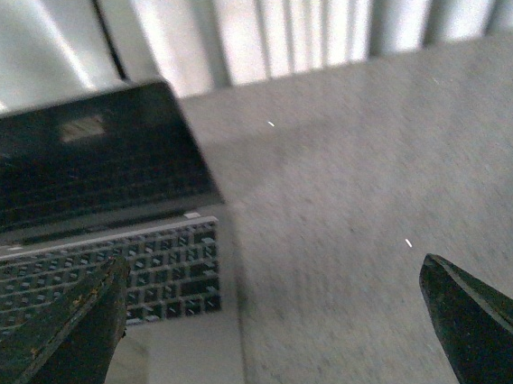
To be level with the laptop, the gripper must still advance 22.1 cm.
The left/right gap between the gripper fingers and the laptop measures 11.7 cm left.
